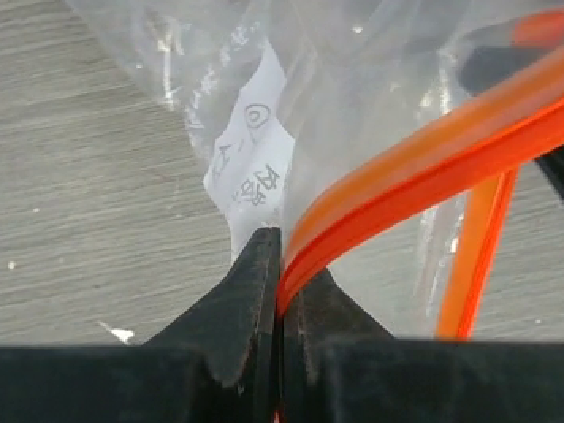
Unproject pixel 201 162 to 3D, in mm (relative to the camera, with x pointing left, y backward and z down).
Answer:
(41, -318, -25)

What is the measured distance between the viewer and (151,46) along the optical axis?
0.987ft

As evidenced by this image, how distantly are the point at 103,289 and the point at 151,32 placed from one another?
13.8cm

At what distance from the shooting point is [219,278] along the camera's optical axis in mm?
339

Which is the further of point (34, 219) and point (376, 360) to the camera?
point (34, 219)

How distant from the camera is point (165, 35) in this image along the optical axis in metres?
0.301

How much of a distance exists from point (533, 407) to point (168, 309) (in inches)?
12.68

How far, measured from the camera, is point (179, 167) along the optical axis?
1.042 feet

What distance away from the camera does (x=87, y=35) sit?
11.55 inches

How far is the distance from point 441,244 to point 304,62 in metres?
0.125

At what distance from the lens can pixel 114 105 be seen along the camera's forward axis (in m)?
0.305

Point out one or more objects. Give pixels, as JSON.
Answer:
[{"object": "zipper strip", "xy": [525, 91]}]

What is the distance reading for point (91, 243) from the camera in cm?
32.8

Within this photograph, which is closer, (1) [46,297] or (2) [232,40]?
(2) [232,40]

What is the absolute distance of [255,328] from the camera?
9.0cm

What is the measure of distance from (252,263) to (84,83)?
21.4 cm

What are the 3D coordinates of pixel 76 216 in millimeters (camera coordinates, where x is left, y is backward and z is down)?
(106, -322, 2)

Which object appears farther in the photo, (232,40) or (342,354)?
(232,40)
